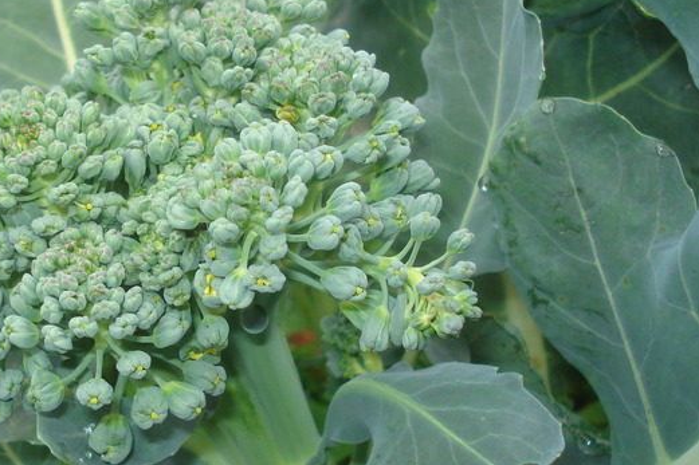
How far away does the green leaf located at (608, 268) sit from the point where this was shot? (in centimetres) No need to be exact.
35 cm.
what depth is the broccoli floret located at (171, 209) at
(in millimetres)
316 mm.
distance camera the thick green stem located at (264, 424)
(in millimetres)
370 mm.
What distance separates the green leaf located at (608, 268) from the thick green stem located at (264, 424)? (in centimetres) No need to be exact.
10 cm.
